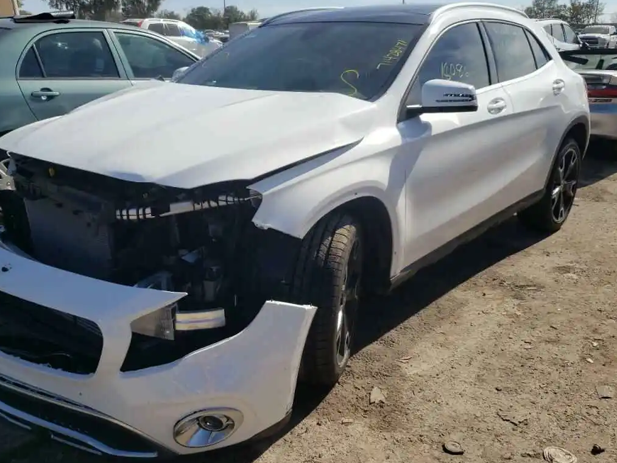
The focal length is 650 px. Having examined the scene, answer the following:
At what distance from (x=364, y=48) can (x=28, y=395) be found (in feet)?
7.81

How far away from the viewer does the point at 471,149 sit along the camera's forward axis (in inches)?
146

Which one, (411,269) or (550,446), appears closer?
(550,446)

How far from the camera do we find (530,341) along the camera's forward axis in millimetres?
3635

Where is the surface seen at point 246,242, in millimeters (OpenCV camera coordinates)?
(-237, 41, 2480)

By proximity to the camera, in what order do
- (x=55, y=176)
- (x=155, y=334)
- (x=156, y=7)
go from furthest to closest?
(x=156, y=7) > (x=55, y=176) > (x=155, y=334)

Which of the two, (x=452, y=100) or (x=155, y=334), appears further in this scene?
(x=452, y=100)

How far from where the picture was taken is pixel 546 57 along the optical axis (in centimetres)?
493

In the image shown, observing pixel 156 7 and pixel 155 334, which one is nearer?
pixel 155 334

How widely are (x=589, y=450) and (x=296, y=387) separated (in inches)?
48.8

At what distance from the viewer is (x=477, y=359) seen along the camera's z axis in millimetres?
3424

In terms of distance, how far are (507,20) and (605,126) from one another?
3.88 meters

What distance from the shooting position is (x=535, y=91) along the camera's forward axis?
4.47m

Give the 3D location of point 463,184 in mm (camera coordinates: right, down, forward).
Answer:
(870, -263, 3689)

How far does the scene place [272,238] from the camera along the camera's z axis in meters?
2.48

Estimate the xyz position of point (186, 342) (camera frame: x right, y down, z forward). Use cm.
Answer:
(-44, 40, 232)

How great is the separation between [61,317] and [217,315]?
2.09 feet

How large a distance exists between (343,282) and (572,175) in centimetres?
342

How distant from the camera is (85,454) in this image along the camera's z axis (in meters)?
2.56

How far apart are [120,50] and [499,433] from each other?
185 inches

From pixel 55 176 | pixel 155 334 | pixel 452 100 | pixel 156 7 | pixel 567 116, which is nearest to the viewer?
pixel 155 334

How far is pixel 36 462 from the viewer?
2518 mm

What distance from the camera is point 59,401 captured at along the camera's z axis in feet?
7.33
